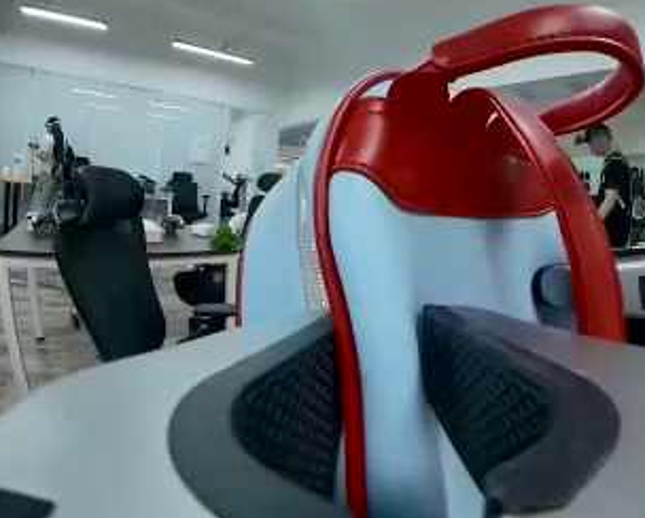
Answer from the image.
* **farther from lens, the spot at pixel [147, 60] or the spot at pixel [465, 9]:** spot at pixel [147, 60]
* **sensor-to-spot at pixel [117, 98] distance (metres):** 4.61
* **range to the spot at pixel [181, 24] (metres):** 4.62
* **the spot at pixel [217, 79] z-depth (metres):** 5.33
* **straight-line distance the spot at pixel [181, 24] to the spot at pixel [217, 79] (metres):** 1.21
